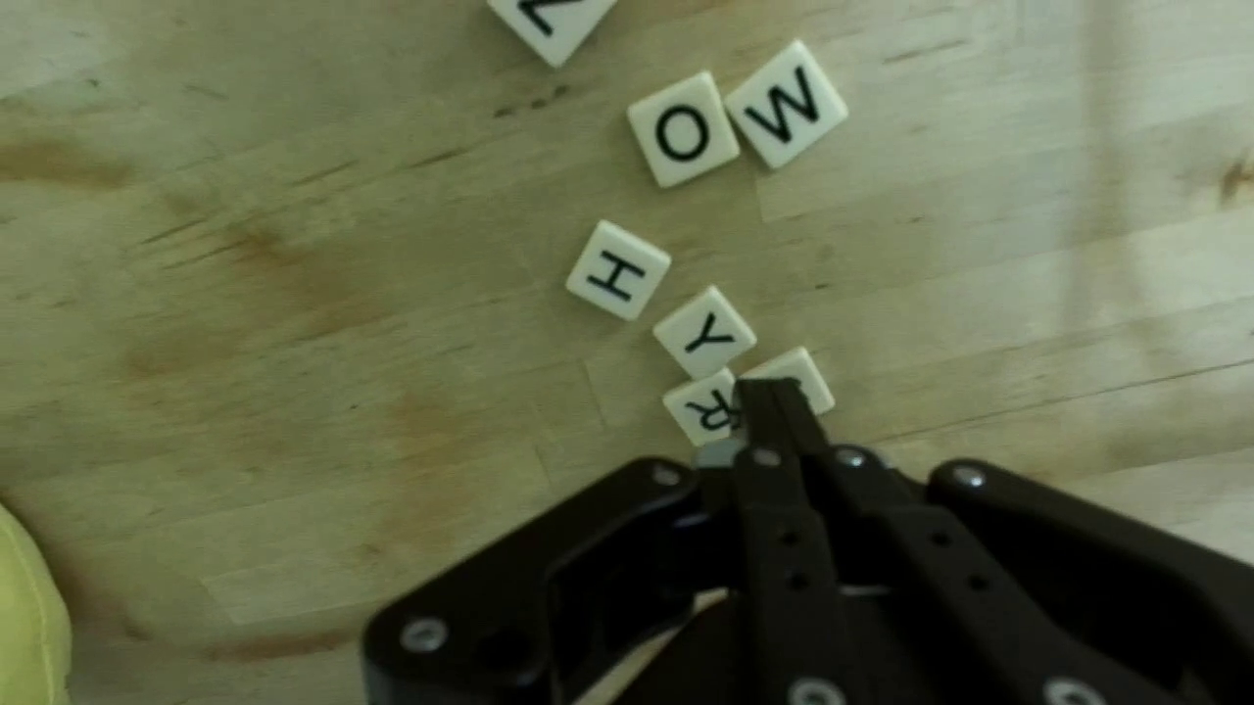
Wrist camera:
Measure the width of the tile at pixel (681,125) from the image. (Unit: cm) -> Probably around 1.8 centimeters.
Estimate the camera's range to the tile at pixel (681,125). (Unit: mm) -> Roughly 149 millimeters.
